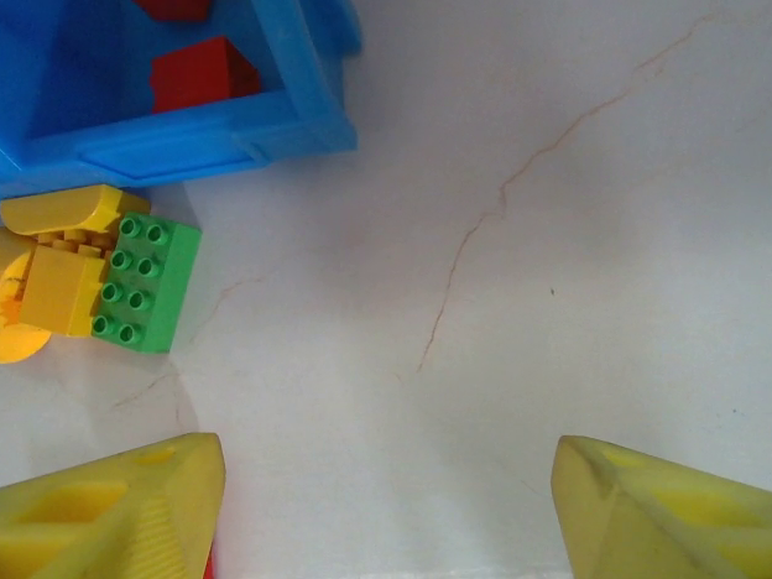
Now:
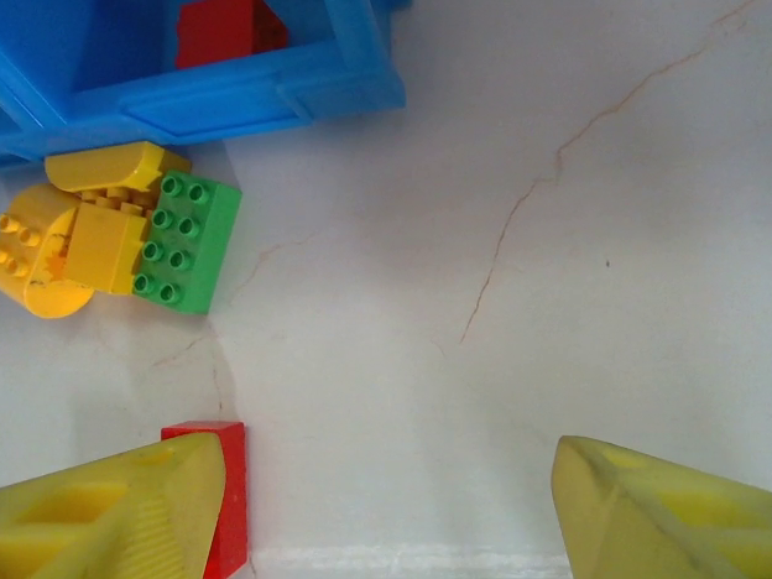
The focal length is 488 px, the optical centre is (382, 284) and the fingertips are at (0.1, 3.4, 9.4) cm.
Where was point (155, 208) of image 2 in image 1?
[114, 249]
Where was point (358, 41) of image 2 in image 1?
[307, 92]
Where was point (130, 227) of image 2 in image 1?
[88, 268]
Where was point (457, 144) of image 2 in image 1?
[407, 182]
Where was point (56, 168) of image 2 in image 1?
[11, 212]
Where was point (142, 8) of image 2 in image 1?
[101, 57]
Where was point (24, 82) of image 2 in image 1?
out of view
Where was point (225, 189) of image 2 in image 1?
[185, 230]
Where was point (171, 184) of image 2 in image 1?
[129, 226]
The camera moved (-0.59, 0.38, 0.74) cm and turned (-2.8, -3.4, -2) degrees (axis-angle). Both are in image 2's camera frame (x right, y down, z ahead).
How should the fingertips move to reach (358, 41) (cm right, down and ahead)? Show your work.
Same point in image 1: (307, 92)
Lens distortion: small
With the camera's turn undone = (307, 92) rotated by (2.8, 3.4, 2) degrees = (342, 63)
Disparity in y = 63 − 41 = 22 px
Pixels from centre = 63 − 284 = -221 px
Depth = (focal length × move down − pixels from centre × move ahead) / disparity = (488 × 0.38 − (-221) × 0.74) / 22 = (185.44 − (-163.54)) / 22 = 348.98 / 22 = 15.9 cm
Right of the camera = (x − centre x) × depth / focal length = (358 − 382) × 15.9 / 488 = -0.8 cm
Down from the camera = (y − centre y) × depth / focal length = (41 − 284) × 15.9 / 488 = -7.9 cm
Offset = (right, down, depth) − fingertips = (-0.8, -7.9, 15.9) − (0.1, 3.4, 9.4) = (-0.9, -11.3, 6.5) cm
Would closing now pinch that exact spot? no
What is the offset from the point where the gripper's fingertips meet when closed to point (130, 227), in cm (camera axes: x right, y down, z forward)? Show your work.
Same point in image 1: (88, 268)
Lens distortion: small
With the camera's turn undone = (88, 268) rotated by (2.8, 3.4, 2) degrees = (126, 236)
Disparity in y = 236 − 227 = 9 px, too small to triangulate
Depth by eye ≈ 22.5 cm
Right of the camera = (x − centre x) × depth / focal length = (130 − 382) × 22.5 / 488 = -11.6 cm
Down from the camera = (y − centre y) × depth / focal length = (227 − 284) × 22.5 / 488 = -2.6 cm
Offset = (right, down, depth) − fingertips = (-11.6, -2.6, 22.5) − (0.1, 3.4, 9.4) = (-11.7, -6.0, 13.1) cm
Would closing now pinch that exact spot? no
